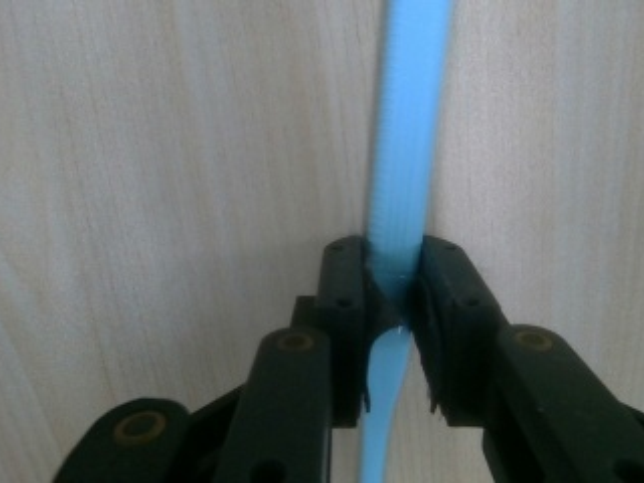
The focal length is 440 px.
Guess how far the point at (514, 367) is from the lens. 6.0 centimetres
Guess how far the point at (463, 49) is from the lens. 9.5 centimetres
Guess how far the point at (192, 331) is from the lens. 12.0 centimetres
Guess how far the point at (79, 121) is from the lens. 10.4 centimetres
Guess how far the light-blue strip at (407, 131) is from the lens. 8.5 centimetres
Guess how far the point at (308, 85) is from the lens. 9.9 centimetres
